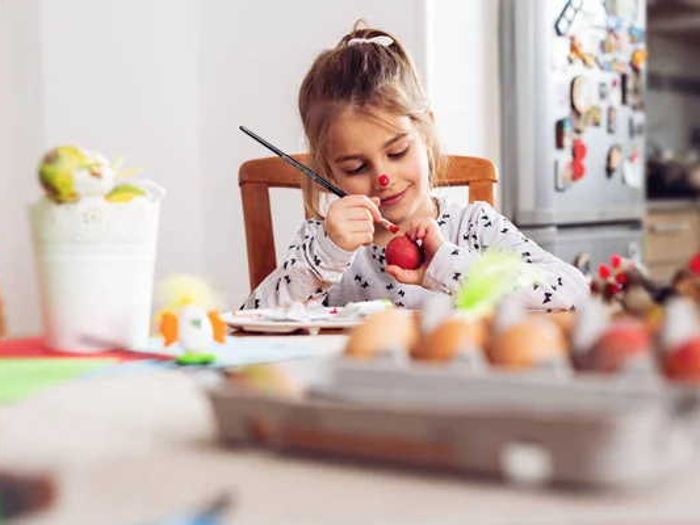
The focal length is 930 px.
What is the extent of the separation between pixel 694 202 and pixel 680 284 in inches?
133

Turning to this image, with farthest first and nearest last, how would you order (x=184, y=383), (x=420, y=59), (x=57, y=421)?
(x=420, y=59) > (x=184, y=383) > (x=57, y=421)

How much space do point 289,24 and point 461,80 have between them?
565 mm

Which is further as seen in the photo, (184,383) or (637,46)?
(637,46)

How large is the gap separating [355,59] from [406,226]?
32 centimetres

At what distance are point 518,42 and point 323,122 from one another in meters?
1.24

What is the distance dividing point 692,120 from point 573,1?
178 centimetres

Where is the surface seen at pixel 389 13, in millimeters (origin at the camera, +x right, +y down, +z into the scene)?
(110, -695, 2592)

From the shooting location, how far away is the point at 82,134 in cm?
316

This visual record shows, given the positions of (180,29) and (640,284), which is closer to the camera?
(640,284)

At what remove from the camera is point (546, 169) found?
8.98 ft

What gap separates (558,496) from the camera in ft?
1.21

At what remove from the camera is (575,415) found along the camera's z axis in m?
0.36

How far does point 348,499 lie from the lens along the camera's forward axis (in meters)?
0.37

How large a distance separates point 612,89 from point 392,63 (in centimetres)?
150

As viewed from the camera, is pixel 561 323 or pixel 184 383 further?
pixel 184 383

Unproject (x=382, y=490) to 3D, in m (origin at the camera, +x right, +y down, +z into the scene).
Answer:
(0.01, 0.09, 0.38)

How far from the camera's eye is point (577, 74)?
285 cm

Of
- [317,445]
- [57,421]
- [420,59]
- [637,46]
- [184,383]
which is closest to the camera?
[317,445]

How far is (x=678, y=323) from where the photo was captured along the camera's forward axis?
433 millimetres

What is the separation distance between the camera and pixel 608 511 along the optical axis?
35 centimetres

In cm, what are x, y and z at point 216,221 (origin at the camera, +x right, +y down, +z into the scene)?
(-45, -14, 310)

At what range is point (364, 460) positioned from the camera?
0.42m
